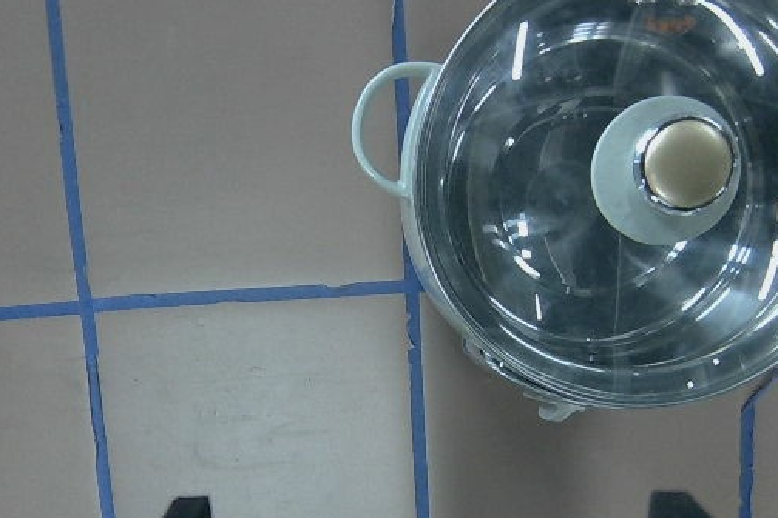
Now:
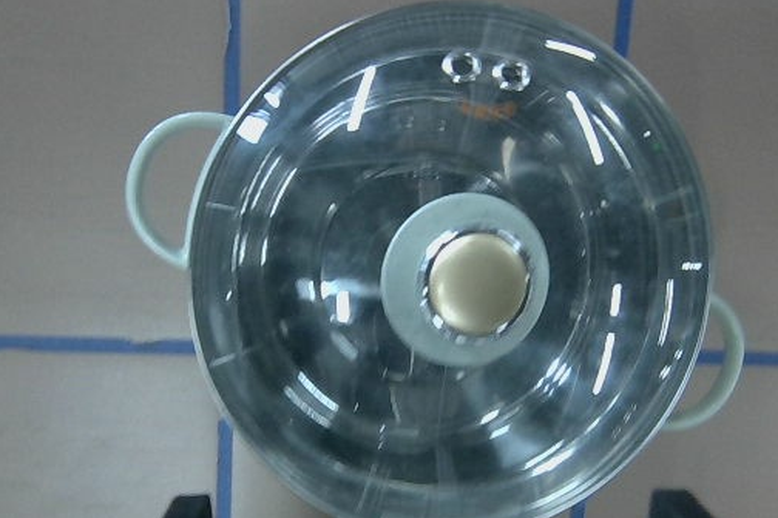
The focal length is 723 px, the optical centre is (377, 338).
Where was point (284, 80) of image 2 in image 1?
[486, 19]
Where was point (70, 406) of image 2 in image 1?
[279, 346]
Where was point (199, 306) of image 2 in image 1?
[422, 225]
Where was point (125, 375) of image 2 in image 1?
[325, 315]
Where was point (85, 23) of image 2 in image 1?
[270, 8]
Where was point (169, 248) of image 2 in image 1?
[388, 179]
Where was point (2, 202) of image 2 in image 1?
[211, 173]
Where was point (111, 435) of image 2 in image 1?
[317, 370]
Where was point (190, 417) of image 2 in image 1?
[384, 348]
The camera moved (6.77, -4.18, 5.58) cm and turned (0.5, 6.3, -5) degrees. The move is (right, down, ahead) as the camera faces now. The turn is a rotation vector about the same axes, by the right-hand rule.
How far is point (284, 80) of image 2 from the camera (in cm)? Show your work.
Match in image 1: (486, 19)
Lens distortion: small
With the camera's turn undone = (486, 19) rotated by (-0.5, -6.3, 5) degrees = (432, 37)
Disparity in x = 432 − 284 = 148 px
Pixels from centre = 432 − 377 = 55 px
Depth = (focal length × move right − pixels from centre × move ahead) / disparity = (723 × 6.77 − 55 × 5.58) / 148 = (4894.71 − 306.9) / 148 = 4587.81 / 148 = 31.0 cm
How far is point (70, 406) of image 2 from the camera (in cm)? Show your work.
Match in image 1: (279, 346)
Lens distortion: small
With the camera's turn undone = (279, 346) rotated by (-0.5, -6.3, 5) degrees = (196, 340)
Disparity in x = 196 − 70 = 126 px
Pixels from centre = 196 − 377 = -181 px
Depth = (focal length × move right − pixels from centre × move ahead) / disparity = (723 × 6.77 − (-181) × 5.58) / 126 = (4894.71 − (-1009.98)) / 126 = 5904.69 / 126 = 46.9 cm
